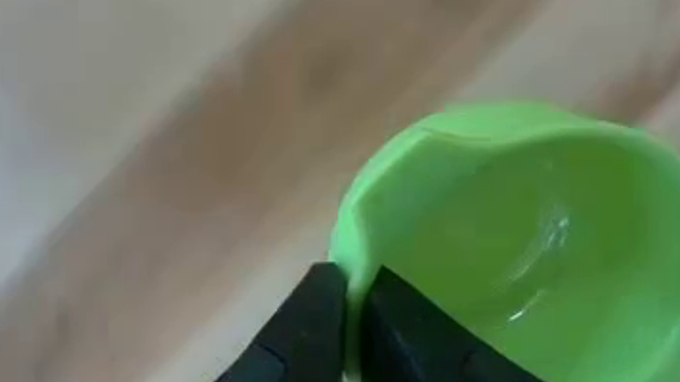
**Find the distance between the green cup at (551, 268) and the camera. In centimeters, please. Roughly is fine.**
13 cm

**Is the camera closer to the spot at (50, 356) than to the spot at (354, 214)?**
nope

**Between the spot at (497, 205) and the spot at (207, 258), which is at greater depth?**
the spot at (207, 258)

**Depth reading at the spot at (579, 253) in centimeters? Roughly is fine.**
12 cm

